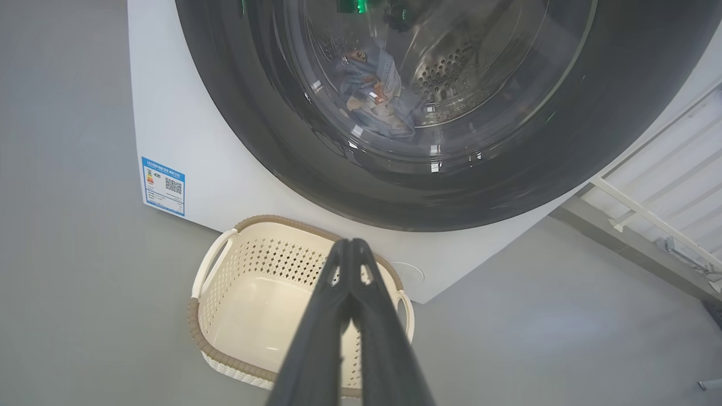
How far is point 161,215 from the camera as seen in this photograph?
473 mm

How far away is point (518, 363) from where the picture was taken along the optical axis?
641 mm

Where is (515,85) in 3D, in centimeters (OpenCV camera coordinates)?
(17.1, -13.0, 30.8)

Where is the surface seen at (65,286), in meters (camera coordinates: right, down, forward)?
(-0.383, 0.109, 0.347)

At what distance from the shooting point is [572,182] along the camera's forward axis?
12.20 inches

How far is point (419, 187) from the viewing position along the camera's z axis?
355mm

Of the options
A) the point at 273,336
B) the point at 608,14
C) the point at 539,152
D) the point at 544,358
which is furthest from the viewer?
the point at 544,358

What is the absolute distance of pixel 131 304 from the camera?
37.3 cm

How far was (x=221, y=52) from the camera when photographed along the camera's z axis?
268 mm

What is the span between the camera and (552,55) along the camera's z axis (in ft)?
0.885

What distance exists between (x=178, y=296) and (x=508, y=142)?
0.490 meters

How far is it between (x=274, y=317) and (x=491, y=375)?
45.6 cm

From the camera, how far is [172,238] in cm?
45.9

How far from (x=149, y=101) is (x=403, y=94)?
0.320m

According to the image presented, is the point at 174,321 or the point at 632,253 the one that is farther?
the point at 632,253

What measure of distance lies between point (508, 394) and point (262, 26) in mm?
745

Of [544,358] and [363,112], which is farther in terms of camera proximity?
[544,358]

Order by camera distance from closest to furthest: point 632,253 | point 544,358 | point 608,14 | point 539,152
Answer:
point 608,14 → point 539,152 → point 544,358 → point 632,253

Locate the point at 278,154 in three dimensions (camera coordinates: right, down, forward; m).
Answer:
(-0.099, -0.058, 0.338)

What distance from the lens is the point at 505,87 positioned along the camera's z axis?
316mm

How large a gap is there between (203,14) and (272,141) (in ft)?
0.444

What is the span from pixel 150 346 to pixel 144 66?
0.346 meters

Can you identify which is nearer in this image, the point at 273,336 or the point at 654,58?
the point at 654,58
